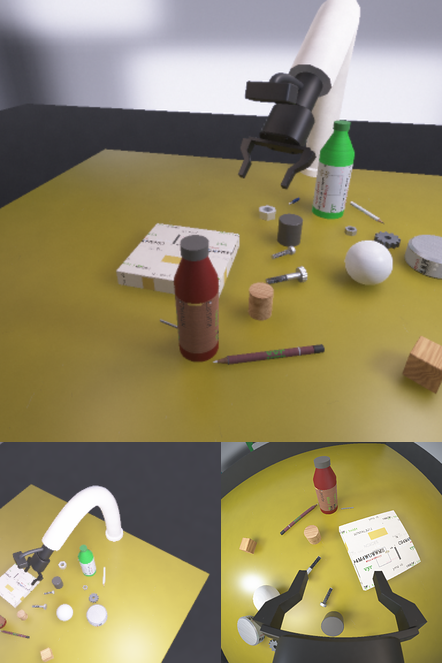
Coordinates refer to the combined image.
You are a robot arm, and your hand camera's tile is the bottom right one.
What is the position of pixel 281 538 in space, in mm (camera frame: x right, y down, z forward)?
(-137, -38, 288)

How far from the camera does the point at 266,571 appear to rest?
0.27 m

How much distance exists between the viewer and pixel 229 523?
336mm

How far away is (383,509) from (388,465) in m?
0.29

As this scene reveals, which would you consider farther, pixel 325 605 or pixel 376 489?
pixel 376 489

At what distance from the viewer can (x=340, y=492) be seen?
1.042ft

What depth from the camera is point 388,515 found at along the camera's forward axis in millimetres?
254

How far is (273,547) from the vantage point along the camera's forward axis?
283mm

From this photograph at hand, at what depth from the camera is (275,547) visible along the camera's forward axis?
0.28 metres

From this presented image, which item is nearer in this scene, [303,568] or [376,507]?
[303,568]

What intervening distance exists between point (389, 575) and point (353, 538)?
11.0 centimetres

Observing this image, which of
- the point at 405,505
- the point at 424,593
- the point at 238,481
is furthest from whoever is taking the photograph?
the point at 238,481

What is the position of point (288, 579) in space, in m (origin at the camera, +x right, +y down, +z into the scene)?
(-0.102, 0.064, 0.256)

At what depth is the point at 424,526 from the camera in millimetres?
266

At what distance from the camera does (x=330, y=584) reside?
9.68 inches

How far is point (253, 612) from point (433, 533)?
1.939 feet

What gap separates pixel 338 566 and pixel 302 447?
0.61 m
